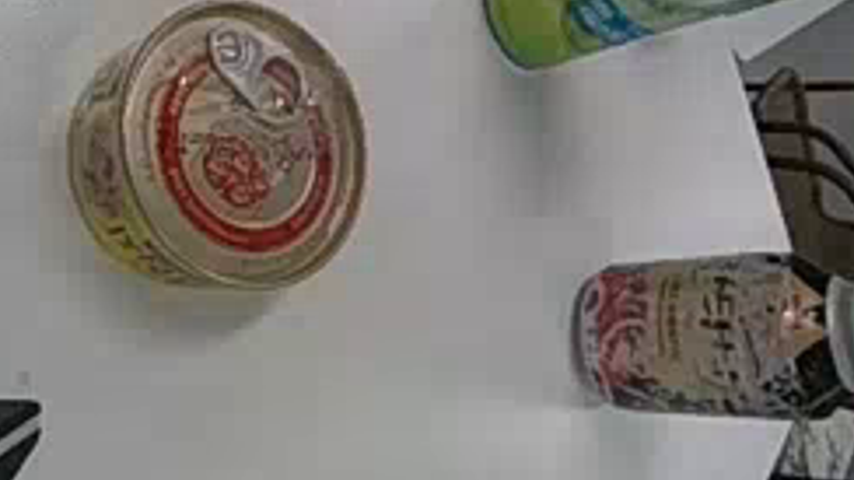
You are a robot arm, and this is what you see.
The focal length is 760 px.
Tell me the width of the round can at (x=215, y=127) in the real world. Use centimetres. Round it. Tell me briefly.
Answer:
Roughly 8 cm.
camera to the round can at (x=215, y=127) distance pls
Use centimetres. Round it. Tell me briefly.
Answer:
About 19 cm.
